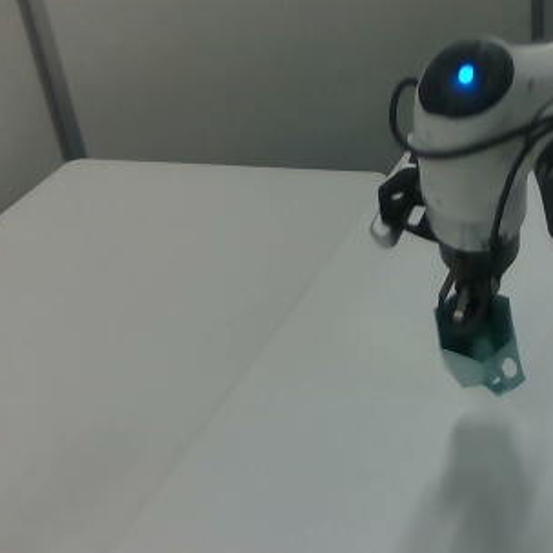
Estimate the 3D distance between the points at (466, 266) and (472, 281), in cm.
2.5
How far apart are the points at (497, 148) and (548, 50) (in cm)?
8.5
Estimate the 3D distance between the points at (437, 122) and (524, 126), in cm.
7.4
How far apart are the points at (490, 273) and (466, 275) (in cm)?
2.1
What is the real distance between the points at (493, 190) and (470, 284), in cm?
15.4
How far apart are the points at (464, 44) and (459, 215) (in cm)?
13.9
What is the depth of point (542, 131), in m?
0.83
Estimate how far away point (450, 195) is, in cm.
88.2
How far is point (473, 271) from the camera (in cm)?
99.1
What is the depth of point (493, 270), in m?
0.99
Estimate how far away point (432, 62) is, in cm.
82.0
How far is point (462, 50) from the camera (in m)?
0.81
